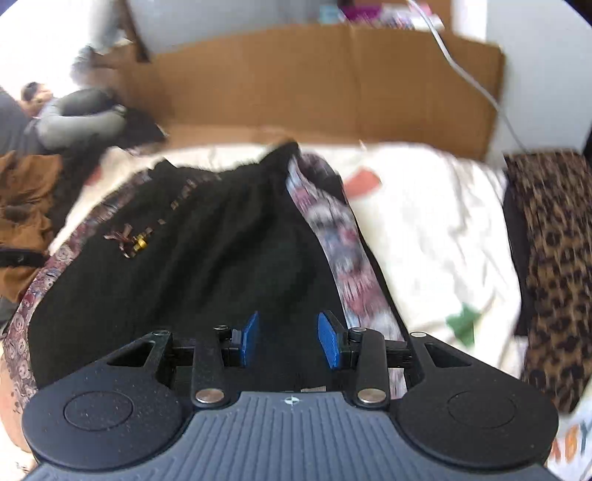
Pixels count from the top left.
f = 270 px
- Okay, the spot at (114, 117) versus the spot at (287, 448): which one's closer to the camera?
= spot at (287, 448)
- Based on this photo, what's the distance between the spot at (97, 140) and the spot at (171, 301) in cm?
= 47.5
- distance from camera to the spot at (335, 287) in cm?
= 27.1
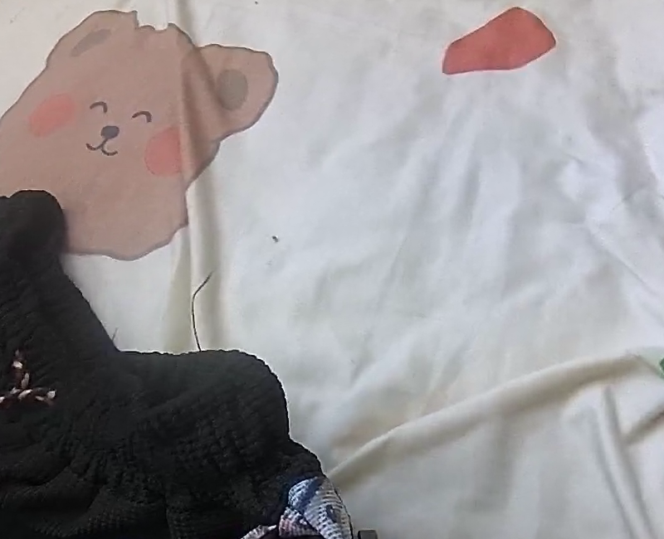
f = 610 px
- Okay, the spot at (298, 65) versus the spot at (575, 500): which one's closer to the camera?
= spot at (575, 500)
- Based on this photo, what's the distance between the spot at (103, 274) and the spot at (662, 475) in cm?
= 29.1
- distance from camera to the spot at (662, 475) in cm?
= 22.4
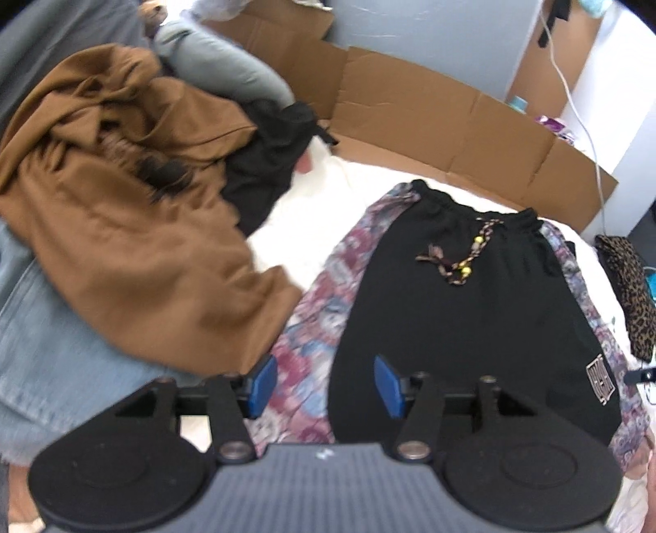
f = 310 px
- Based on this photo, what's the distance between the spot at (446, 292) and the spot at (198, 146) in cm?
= 35.2
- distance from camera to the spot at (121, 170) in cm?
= 19.4
